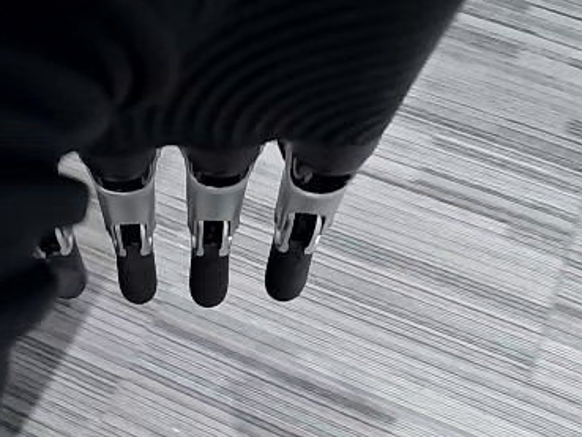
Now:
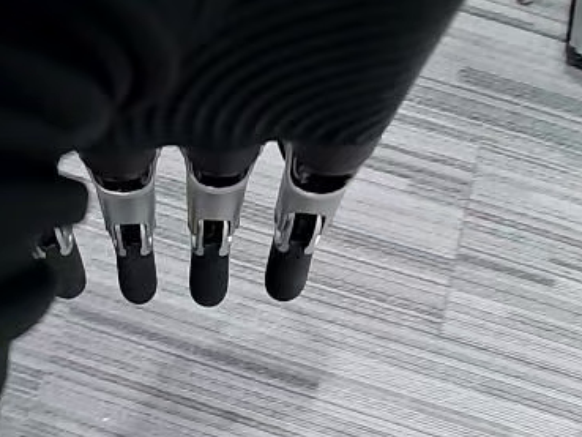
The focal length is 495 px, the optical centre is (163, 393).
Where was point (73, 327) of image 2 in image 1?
[154, 337]
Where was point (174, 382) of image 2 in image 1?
[246, 401]
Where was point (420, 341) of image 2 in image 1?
[507, 387]
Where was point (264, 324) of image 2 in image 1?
[343, 352]
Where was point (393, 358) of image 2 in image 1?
[476, 402]
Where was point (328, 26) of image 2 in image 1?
on the gripper
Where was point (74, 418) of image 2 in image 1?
[146, 425]
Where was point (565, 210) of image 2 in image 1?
out of view
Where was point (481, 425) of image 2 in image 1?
out of view
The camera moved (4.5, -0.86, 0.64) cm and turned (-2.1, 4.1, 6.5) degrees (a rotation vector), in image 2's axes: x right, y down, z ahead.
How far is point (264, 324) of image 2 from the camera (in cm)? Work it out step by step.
Same point in image 1: (343, 352)
Lens distortion: small
With the camera's turn undone = (343, 352) rotated by (2.1, -4.1, -6.5) degrees = (298, 317)
Parallax in x = 298 - 264 = 34 px
Pixels from centre = 298 - 163 = 135 px
Depth = (focal length * move right - pixels from centre * move ahead) / parallax = (495 * 4.5 - 135 * 0.64) / 34 = (2227.5 - 86.4) / 34 = 2141.1 / 34 = 63.0 cm
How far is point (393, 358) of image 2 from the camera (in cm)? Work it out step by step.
Same point in image 1: (476, 402)
Lens distortion: small
With the camera's turn undone = (476, 402) rotated by (2.1, -4.1, -6.5) degrees = (427, 352)
Parallax in x = 427 - 393 = 34 px
Pixels from centre = 427 - 163 = 264 px
Depth = (focal length * move right - pixels from centre * move ahead) / parallax = (495 * 4.5 - 264 * 0.64) / 34 = (2227.5 - 168.96) / 34 = 2058.54 / 34 = 60.5 cm
